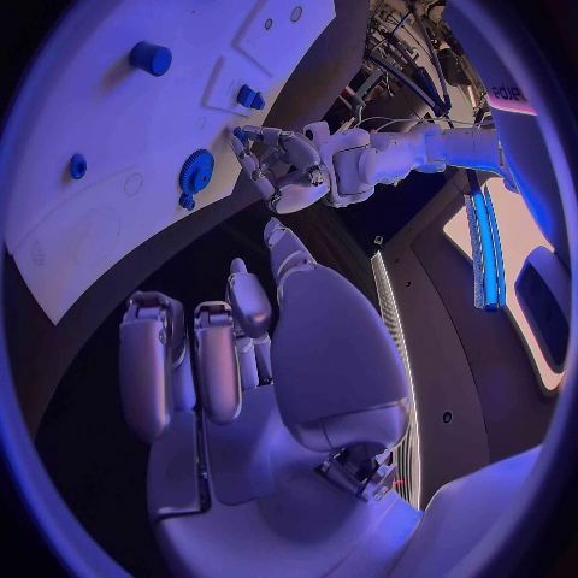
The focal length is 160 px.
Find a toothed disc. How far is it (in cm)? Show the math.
Location: (198, 169)
Edges: (186, 193), (206, 152)
Size in pixels = √((206 − 186)² + (193 − 152)²) = 46 px
Real size ≈ 5.7 cm
Distance = focal length × real size / size in pixels = 160 × 5.7 / 46 = 19.8 cm
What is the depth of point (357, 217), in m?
2.502
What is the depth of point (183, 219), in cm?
26.3
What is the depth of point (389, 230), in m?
2.477
